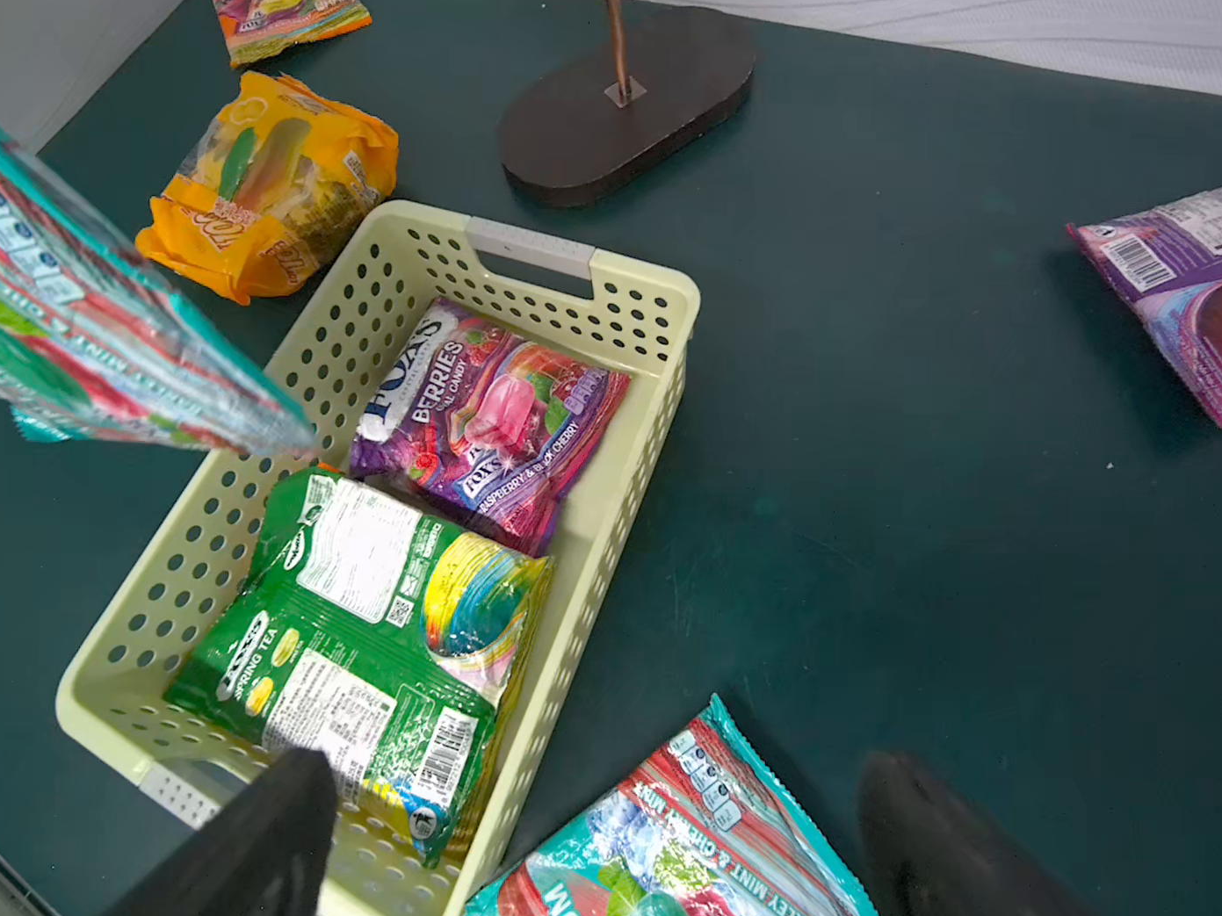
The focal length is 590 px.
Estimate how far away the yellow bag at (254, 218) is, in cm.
44.6
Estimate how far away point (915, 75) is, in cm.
46.6
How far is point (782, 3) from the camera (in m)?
0.506
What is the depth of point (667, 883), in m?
0.260
